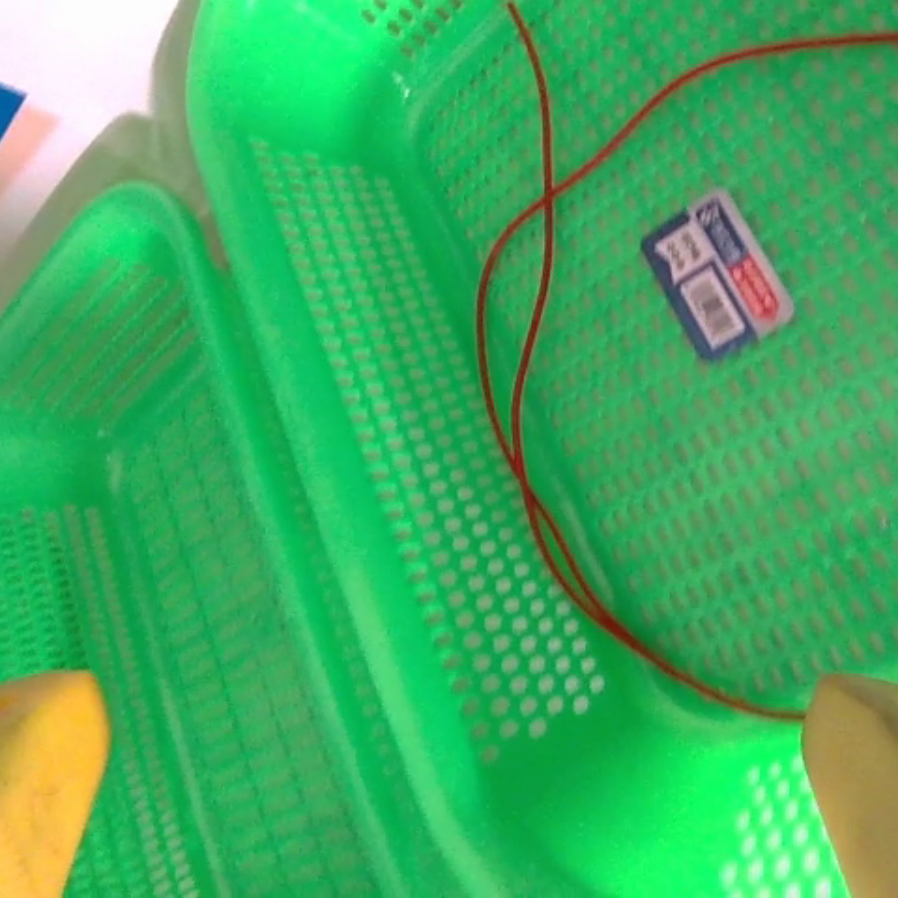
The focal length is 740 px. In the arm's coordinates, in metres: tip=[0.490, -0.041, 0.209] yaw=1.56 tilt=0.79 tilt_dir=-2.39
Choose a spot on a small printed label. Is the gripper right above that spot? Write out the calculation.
Small printed label: at (715, 272)
Spot straight below the gripper: (770, 583)
Gap right in the picture ≈ -0.014 m
Gap up in the picture ≈ 0.108 m
Picture right, in the arm's axes = (cos(yaw), sin(yaw)) = (cos(1.56), sin(1.56)) = (0.011, 1.000)
Picture up, in the arm's axes = (-sin(yaw), cos(yaw)) = (-1.000, 0.011)
Move = gap right · picture right + gap up · picture up = -0.014 · (0.011, 1.000) + 0.108 · (-1.000, 0.011) = (-0.108, -0.013) m
Target = tip + move = (0.490, -0.041) + (-0.108, -0.013) = (0.382, -0.054) m
Length of the move = √((-0.108)² + (-0.013)²) = 0.109 m
Lined up (within 0.02 m)? 0.109 ≥ 0.02, so no
